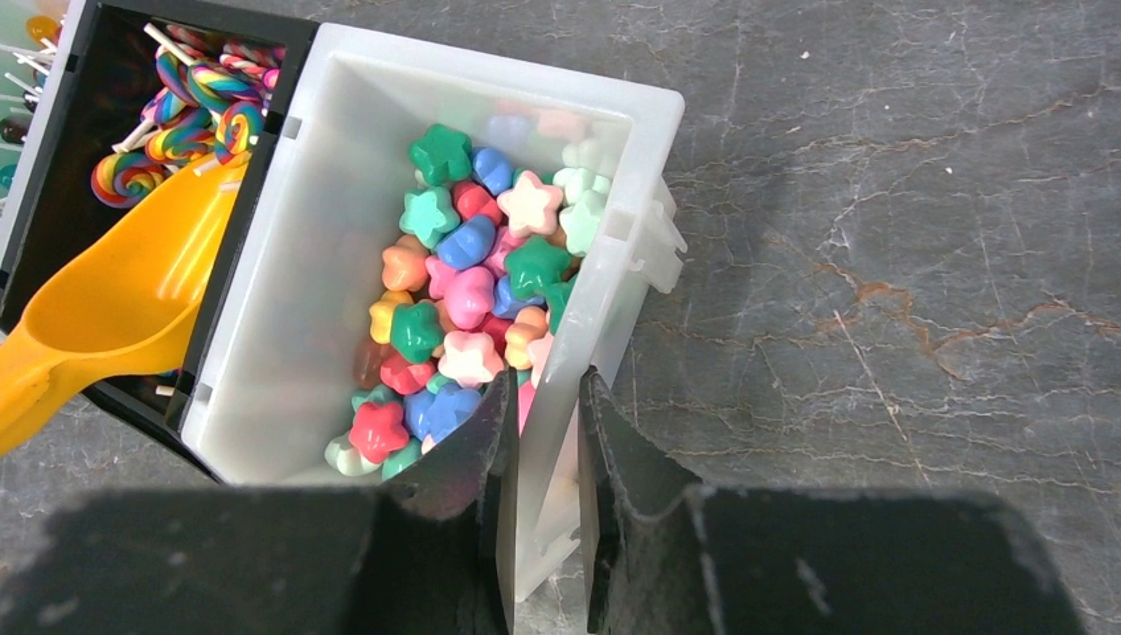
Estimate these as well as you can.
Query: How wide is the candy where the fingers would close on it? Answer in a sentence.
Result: I'd say 0.019 meters.
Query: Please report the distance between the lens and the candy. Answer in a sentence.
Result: The candy sits about 0.208 meters away.
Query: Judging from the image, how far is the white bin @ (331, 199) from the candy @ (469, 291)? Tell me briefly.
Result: 0.056 meters or so.
